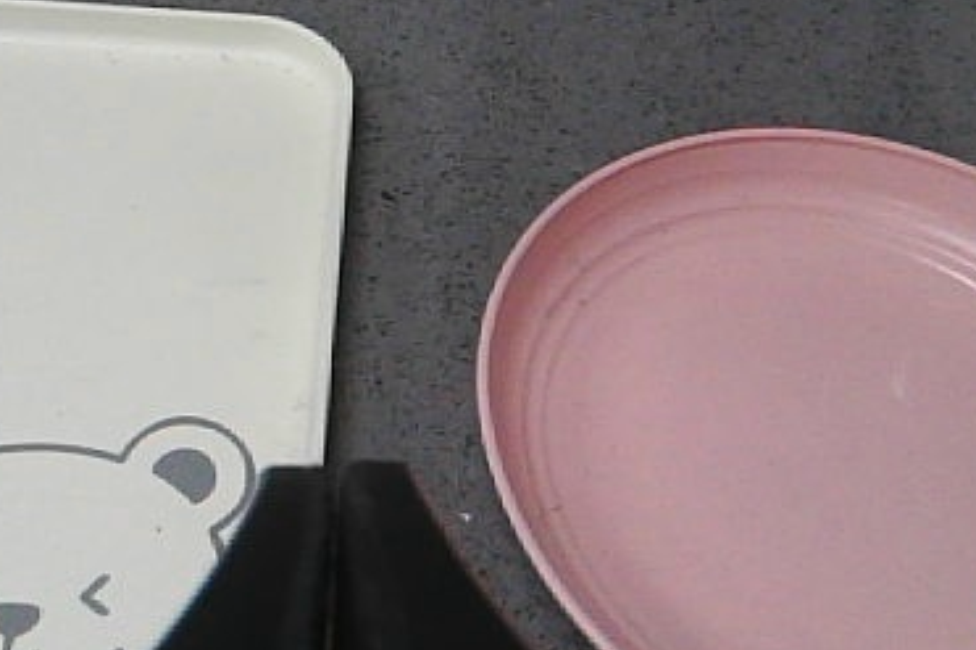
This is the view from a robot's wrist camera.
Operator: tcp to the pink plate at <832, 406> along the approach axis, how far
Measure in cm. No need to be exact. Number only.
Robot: 21
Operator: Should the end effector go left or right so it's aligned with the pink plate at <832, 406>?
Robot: right
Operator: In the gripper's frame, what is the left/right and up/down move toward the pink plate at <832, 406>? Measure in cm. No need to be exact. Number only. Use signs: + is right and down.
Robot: (14, 10)
